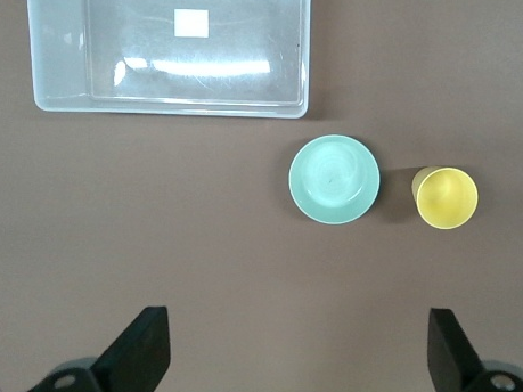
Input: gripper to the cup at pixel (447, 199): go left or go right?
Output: Pretty sure it's right.
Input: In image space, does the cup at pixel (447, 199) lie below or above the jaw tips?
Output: The cup at pixel (447, 199) appears above the jaw tips in the photo.
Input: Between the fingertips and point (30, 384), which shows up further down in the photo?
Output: Point (30, 384) is further down in the photo.
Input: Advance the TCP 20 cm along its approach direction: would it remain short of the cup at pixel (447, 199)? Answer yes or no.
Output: yes
